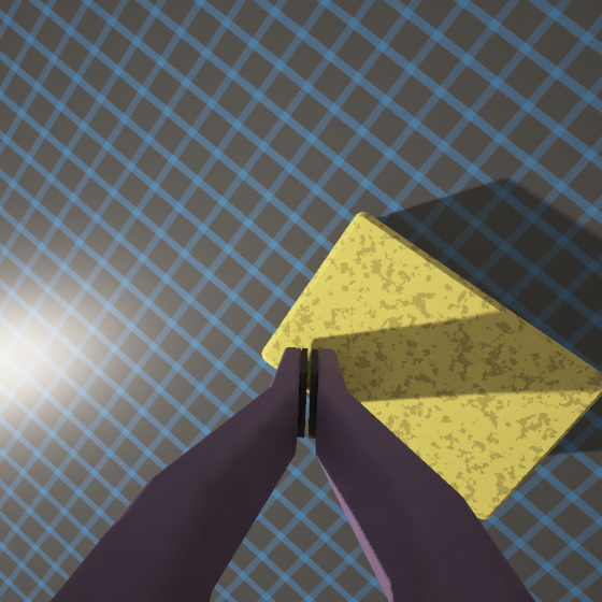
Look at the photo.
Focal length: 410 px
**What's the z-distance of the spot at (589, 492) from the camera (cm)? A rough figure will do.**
Estimated at 17 centimetres.

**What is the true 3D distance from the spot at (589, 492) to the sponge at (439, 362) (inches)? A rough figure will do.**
4 inches or so.

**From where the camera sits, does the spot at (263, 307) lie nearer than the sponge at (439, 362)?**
no

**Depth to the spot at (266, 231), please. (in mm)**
I'd say 177 millimetres.

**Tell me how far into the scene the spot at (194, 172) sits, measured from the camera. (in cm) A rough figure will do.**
18 centimetres, roughly.

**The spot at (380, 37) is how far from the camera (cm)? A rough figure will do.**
The camera is 16 centimetres from the spot at (380, 37).

